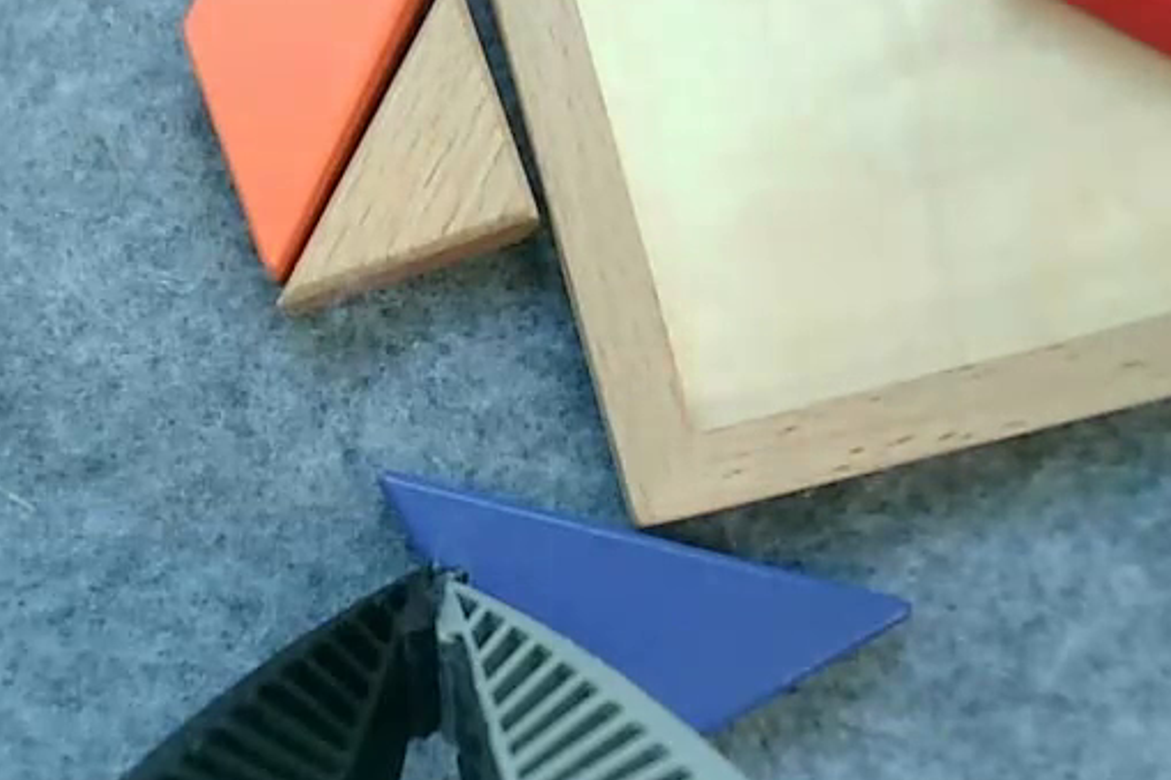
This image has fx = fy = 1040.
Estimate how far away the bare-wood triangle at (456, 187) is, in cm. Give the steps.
Real span ≈ 2.5 cm
Endpoints: (361, 137), (536, 229)
Apparent span = √((536 - 361)² + (229 - 137)²) = 198 px
Depth = focal length · real span / apparent span = 1040 · 2.5 / 198 = 13.1 cm
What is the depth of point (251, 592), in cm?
13.3
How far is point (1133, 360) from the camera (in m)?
0.121
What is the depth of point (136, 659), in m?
0.133
